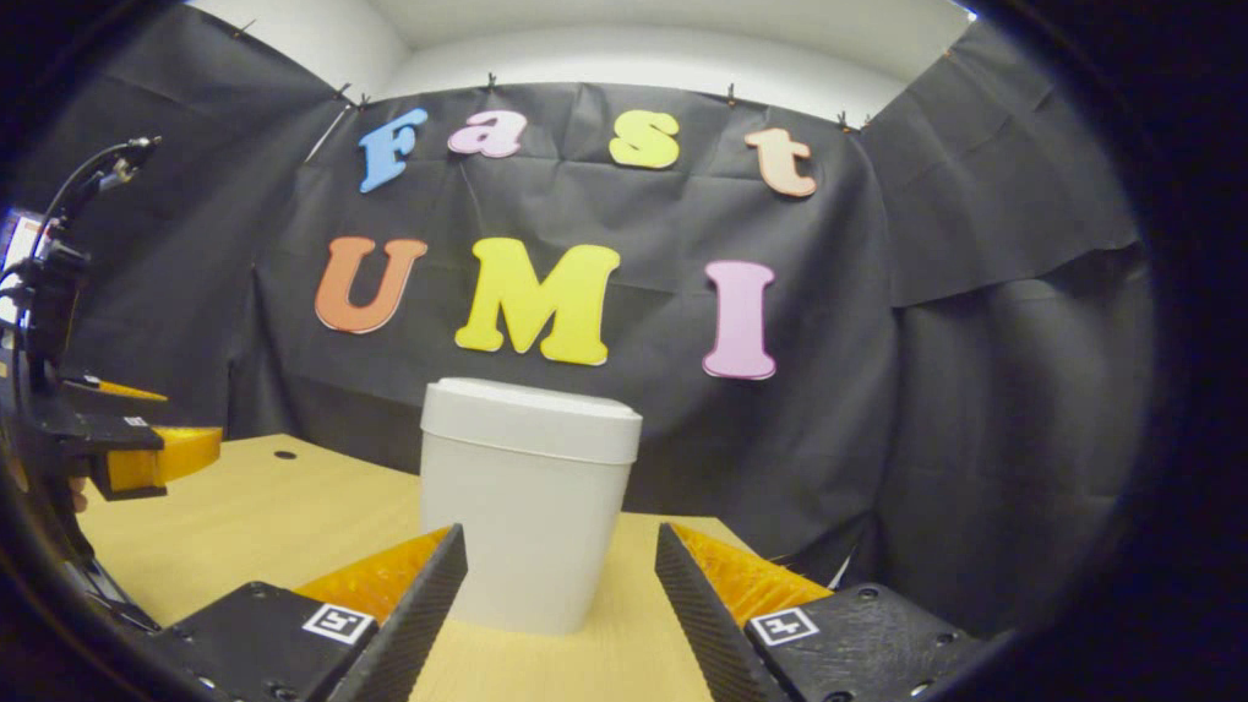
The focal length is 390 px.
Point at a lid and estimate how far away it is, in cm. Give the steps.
Location: (491, 413)
Edge pixels: (423, 403), (638, 436)
Apparent size = √((638 − 423)² + (436 − 403)²) = 218 px
Actual size ≈ 18.5 cm
Distance from the camera = focal length × actual size / apparent size = 390 × 18.5 / 218 = 33.1 cm
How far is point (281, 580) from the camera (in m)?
0.292
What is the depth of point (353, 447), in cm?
85.7
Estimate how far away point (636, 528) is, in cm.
72.0
